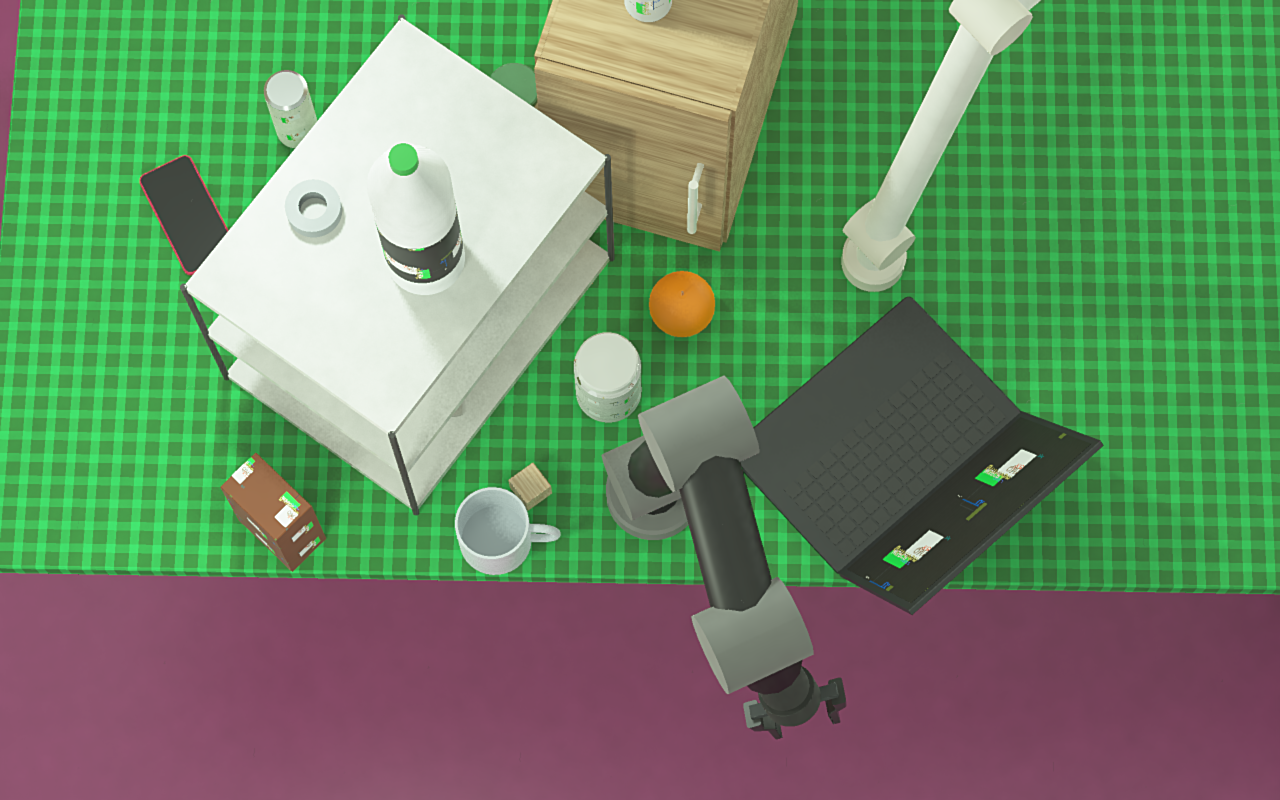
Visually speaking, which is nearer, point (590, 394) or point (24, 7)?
point (590, 394)

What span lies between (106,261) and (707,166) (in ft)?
2.597

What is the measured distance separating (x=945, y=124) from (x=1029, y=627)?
133.1cm

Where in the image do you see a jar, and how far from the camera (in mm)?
(607, 377), 3470 mm

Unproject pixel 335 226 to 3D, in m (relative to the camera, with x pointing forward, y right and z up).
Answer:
(3.290, -0.340, 0.194)

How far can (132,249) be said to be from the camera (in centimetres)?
365.4

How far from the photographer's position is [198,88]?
12.185 ft

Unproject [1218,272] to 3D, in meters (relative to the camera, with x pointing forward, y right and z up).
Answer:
(3.639, 0.715, 0.157)

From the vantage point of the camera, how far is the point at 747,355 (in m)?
3.612

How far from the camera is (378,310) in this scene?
3.265 metres

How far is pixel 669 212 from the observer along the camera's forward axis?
3565mm

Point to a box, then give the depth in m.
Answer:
(273, 512), 3.393 m

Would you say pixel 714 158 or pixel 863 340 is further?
pixel 863 340

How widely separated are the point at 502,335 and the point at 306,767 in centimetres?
115.2

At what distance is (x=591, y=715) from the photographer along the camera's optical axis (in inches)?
171.84

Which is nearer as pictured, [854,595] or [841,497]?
[841,497]

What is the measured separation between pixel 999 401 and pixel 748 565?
0.769m

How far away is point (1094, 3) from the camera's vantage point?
147.30 inches

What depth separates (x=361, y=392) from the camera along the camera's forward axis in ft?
10.624
